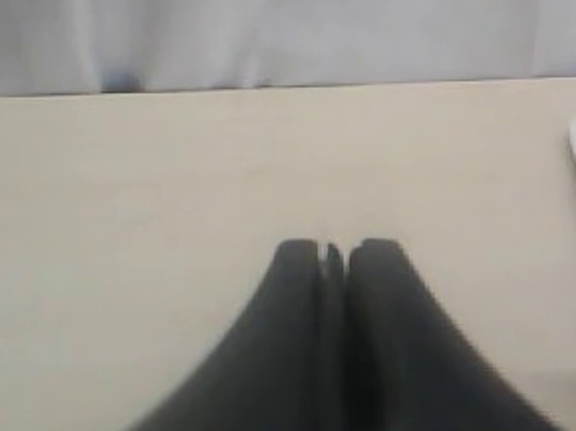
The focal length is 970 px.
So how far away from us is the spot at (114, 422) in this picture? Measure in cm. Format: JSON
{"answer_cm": 42.1}

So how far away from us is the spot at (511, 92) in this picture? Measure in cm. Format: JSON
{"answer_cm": 68.5}

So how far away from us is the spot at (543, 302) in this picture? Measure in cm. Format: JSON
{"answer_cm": 47.6}

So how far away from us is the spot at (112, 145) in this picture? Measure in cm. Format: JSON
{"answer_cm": 63.3}

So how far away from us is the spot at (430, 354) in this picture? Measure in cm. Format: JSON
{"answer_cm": 9.0}

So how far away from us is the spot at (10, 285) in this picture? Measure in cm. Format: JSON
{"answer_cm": 50.8}

